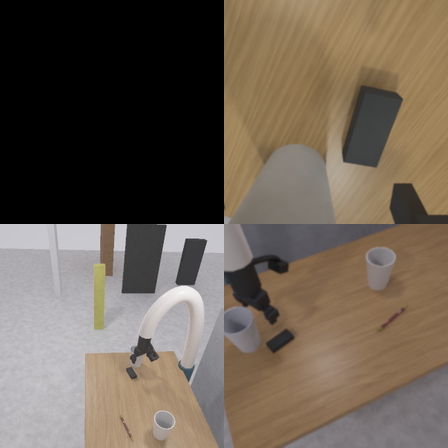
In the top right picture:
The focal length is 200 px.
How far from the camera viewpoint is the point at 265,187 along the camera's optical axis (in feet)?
0.459

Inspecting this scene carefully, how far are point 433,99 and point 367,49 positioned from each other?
0.254 ft

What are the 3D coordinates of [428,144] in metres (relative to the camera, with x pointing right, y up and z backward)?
(0.093, -0.033, -0.207)

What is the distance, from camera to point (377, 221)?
251 mm

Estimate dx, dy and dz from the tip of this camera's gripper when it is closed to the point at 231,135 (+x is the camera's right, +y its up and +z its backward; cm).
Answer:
(-8.5, 2.2, -8.3)

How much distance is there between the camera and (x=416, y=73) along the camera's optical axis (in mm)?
176

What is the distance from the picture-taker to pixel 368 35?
16.2 cm

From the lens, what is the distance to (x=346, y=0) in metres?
0.151

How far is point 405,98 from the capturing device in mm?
185

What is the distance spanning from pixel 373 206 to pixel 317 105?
5.58 inches

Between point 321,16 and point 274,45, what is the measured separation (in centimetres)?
4.3

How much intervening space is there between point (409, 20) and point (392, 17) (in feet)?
0.044

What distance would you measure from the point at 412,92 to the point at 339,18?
9.0 cm

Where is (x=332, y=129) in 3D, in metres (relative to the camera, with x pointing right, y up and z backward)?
(-0.004, -0.016, -0.195)

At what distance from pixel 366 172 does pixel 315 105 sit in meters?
0.094

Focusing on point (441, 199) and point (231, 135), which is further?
point (441, 199)

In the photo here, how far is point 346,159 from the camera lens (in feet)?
0.615

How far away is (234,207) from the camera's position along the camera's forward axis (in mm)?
230

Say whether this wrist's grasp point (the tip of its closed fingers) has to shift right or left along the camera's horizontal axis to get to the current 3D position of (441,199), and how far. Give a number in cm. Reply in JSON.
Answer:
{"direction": "right", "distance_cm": 13.8}

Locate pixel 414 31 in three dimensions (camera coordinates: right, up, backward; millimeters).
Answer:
(62, 63, -162)

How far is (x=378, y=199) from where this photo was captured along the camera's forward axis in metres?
0.235
